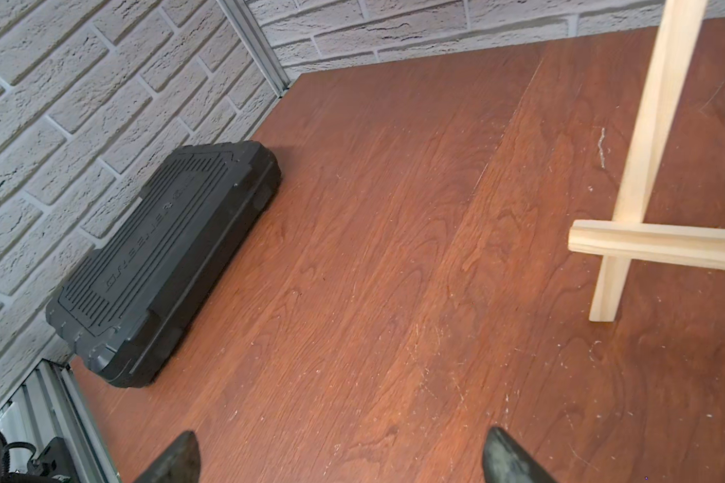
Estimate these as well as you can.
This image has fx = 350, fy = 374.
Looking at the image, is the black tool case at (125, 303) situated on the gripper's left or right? left
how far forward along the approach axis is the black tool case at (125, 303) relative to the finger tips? 30.3 cm
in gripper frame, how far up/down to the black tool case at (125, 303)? 16.3 cm down
